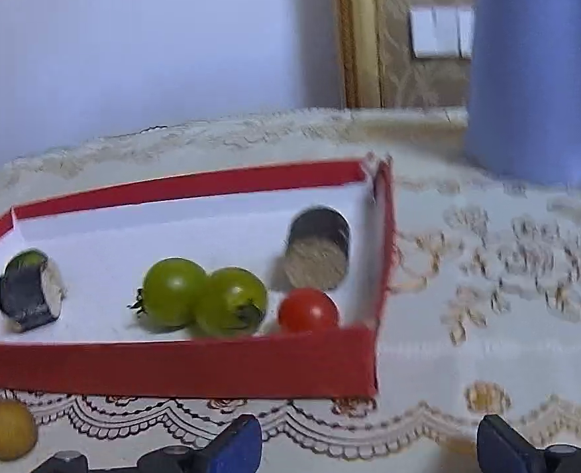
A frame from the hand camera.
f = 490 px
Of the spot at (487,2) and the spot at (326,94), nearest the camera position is the spot at (487,2).
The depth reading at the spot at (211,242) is 0.327 m.
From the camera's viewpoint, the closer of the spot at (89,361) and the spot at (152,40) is the spot at (89,361).
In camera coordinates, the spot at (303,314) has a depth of 0.205 m.
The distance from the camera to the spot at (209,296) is 0.219 m.
